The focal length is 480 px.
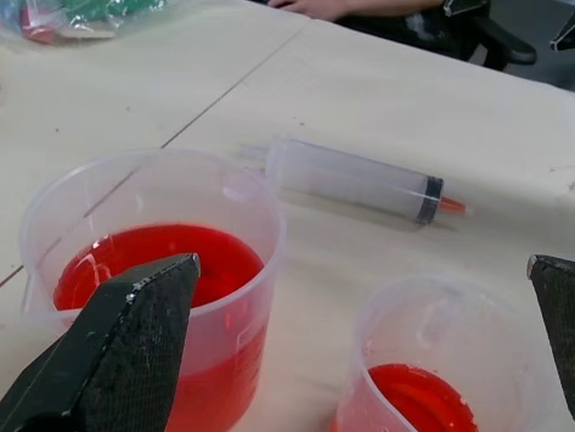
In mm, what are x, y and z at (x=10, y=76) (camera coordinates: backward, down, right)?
(-438, -123, -242)

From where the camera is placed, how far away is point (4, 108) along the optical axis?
396 millimetres

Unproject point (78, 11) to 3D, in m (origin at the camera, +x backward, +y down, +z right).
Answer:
(-0.492, -0.202, -0.206)

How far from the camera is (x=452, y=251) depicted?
1.079 feet

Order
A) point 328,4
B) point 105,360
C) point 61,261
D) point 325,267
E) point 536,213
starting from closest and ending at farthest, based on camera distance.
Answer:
point 105,360
point 61,261
point 325,267
point 536,213
point 328,4

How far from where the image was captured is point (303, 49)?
58.6 centimetres

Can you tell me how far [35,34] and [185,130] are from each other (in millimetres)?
205

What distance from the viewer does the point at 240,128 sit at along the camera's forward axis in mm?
422

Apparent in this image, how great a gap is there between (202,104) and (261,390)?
292 mm

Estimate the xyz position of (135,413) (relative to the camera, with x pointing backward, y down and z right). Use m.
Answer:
(-0.070, 0.029, -0.022)

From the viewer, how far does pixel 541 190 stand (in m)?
0.414

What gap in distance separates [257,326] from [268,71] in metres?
0.398

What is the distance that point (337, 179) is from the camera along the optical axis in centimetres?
35.2

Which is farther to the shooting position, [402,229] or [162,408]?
[402,229]

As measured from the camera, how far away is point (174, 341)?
0.087 meters

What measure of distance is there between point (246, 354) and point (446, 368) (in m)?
0.088

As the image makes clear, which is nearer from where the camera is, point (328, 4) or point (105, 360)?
point (105, 360)

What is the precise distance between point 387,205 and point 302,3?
2.493ft

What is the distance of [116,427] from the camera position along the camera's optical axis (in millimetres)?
65

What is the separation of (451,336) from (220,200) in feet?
0.378

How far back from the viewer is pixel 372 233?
1.092ft

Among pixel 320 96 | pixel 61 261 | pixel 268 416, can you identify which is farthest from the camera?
pixel 320 96

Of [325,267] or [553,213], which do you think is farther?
[553,213]
